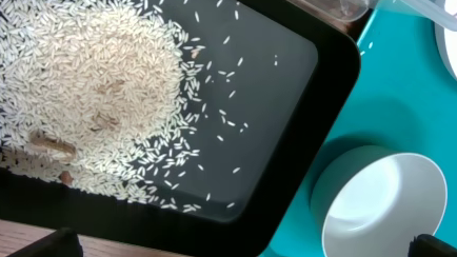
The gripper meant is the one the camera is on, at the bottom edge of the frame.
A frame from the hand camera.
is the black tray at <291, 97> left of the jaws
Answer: No.
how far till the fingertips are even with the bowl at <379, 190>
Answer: 20 cm.
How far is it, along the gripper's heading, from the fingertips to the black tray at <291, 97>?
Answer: 19 cm.
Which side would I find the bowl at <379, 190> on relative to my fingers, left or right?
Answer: Right.
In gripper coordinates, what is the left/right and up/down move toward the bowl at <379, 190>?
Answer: Right 13 cm, down 13 cm.
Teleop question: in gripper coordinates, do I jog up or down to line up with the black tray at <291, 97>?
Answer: Down.
